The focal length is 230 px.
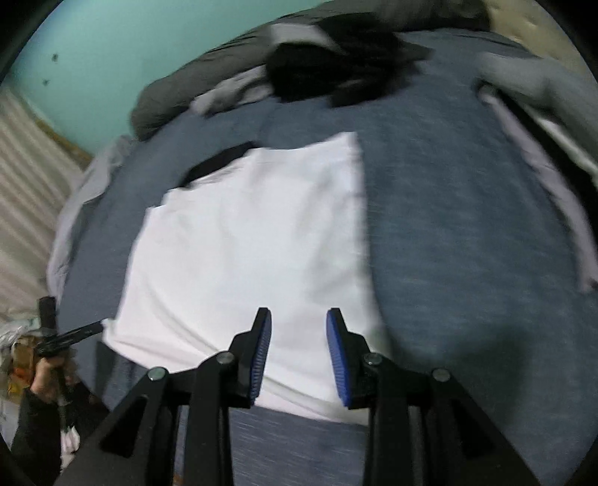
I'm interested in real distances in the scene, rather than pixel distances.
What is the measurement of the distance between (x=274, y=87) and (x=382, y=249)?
42.1 centimetres

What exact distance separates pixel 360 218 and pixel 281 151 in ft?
0.595

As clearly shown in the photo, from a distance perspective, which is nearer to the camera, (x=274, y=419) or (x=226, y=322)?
(x=274, y=419)

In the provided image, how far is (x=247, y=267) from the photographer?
0.257m

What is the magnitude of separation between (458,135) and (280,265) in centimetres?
28.7

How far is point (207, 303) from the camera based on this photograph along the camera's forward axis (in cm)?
26.0

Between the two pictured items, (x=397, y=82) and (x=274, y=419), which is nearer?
(x=274, y=419)

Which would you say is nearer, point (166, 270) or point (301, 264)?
point (301, 264)

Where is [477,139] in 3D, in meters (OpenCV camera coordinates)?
(0.233, -0.153, 0.203)

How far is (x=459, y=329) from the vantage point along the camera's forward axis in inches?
5.57

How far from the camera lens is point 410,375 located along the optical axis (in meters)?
0.068

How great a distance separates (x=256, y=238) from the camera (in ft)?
0.888

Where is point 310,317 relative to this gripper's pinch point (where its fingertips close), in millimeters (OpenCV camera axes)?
(10, 17, 71)

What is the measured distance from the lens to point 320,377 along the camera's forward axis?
0.564ft

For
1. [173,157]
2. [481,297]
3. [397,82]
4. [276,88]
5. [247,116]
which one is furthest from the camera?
[173,157]

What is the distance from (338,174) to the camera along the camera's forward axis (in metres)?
0.263

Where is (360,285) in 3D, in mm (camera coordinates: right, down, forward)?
(54, 25, 197)

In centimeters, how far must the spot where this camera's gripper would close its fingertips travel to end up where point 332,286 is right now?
8.3

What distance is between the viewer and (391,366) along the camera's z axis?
7.0cm

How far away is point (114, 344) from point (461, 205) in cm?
59.3

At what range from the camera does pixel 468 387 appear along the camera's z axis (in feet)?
0.379

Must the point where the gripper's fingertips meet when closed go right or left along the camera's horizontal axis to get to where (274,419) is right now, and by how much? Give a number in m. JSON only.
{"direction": "left", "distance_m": 0.022}

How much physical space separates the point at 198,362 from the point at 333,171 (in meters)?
0.279

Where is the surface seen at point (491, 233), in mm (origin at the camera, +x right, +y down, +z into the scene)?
(180, -21, 158)

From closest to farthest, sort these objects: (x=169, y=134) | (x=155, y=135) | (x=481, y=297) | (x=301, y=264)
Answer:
(x=481, y=297) → (x=301, y=264) → (x=169, y=134) → (x=155, y=135)

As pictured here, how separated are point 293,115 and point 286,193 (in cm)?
22.7

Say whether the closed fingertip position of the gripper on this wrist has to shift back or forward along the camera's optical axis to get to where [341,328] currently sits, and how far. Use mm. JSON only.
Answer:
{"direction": "back", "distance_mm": 29}
